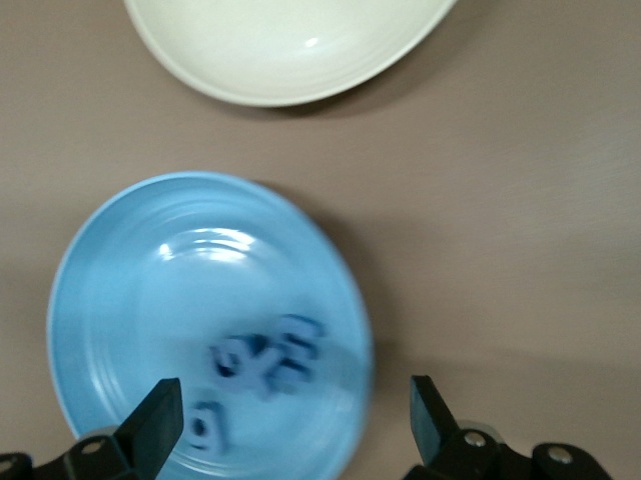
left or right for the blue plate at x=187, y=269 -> Left
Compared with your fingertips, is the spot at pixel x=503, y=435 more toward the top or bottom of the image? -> Bottom
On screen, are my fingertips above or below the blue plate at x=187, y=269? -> Below
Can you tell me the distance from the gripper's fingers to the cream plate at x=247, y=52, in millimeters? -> Approximately 181 mm
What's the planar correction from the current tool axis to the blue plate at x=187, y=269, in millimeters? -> 71 mm left, then 34 mm up
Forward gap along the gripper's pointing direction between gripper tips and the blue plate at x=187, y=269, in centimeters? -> Approximately 7.9 cm
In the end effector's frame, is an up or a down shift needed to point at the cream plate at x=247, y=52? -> Up
